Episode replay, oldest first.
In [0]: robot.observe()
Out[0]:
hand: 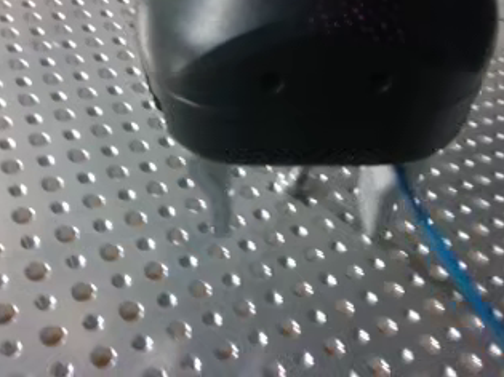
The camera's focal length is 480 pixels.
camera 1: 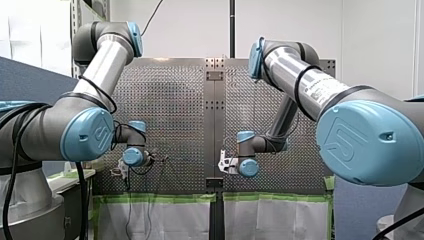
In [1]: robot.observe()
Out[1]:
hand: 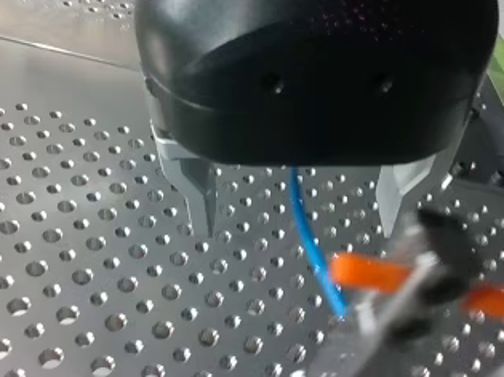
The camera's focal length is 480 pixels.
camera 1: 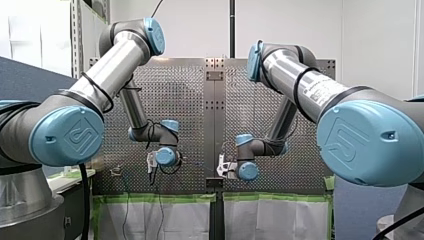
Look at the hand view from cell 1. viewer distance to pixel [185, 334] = 8 inches
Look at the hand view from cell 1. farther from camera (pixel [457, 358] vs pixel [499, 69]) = Pixel [499, 69]
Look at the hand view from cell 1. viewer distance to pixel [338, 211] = 11 inches
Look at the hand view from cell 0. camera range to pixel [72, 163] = 9 inches
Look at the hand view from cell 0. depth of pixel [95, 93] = 10 inches
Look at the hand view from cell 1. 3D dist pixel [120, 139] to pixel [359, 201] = 6 inches
